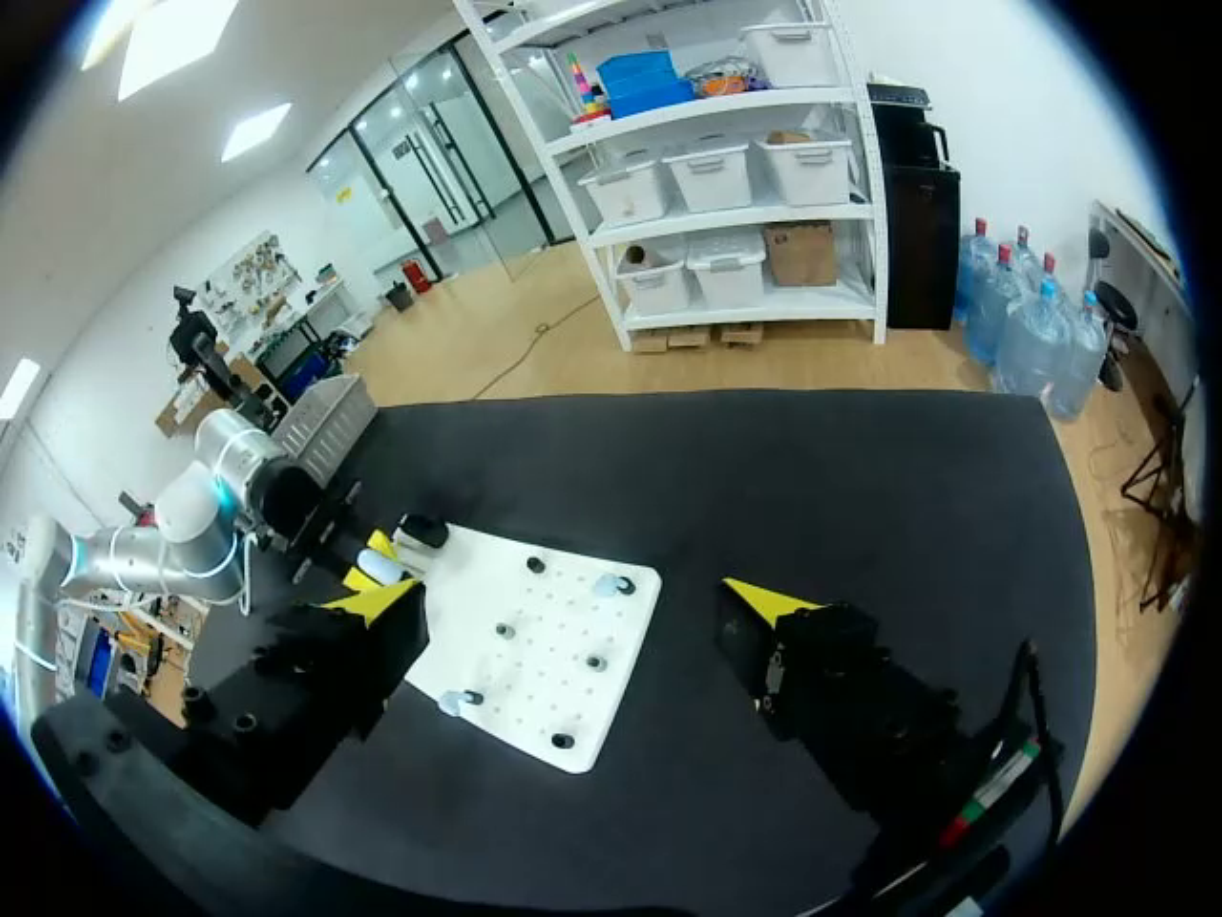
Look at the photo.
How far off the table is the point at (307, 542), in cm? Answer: About 8.8 cm.
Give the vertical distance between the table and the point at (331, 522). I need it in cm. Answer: About 7.7 cm.
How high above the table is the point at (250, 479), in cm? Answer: About 17.2 cm.
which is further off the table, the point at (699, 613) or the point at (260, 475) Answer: The point at (260, 475).
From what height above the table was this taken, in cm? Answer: About 27.5 cm.
